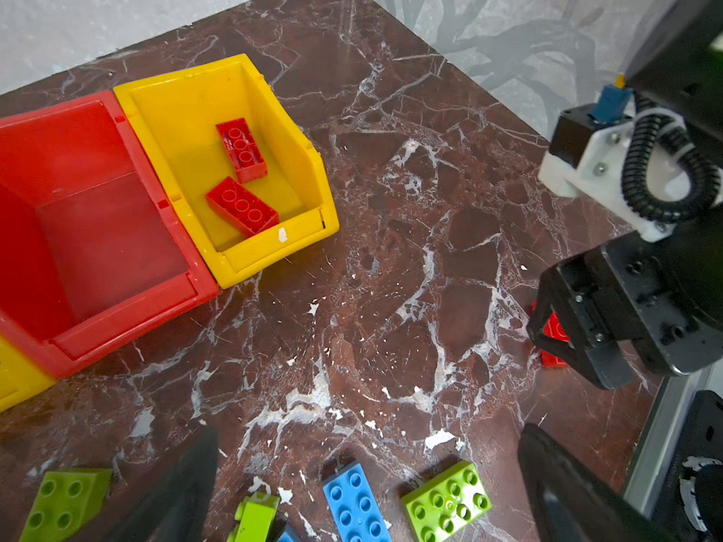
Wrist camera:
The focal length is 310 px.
Q: Compared with the lime green lego near (x=448, y=501), which side is the yellow bin near (x=175, y=106) on in the image, left or right?
A: left
Q: To get the yellow bin near (x=175, y=106) to the lime green lego near (x=448, y=501), which way does it have to go in the frame: down or up?
A: down
Q: Which direction, right or left, gets the blue lego near (x=352, y=503) over to the red lego near (x=235, y=204)?
A: left
Q: To drag the red lego near (x=235, y=204) across to the yellow bin near (x=175, y=106), does it go up or down in the image?
A: up
